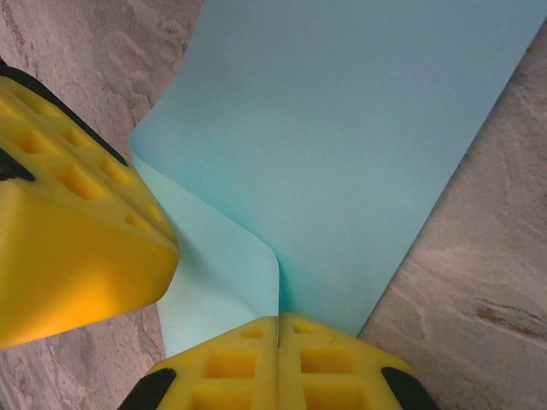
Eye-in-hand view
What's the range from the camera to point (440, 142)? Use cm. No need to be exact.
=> Approximately 7 cm.
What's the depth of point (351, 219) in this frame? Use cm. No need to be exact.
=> Approximately 9 cm.
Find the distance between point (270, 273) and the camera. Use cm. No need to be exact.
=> Approximately 10 cm.
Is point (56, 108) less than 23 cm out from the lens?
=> Yes.
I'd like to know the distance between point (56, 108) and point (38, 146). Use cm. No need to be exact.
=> Approximately 3 cm.
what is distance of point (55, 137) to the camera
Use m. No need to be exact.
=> Approximately 0.08 m.
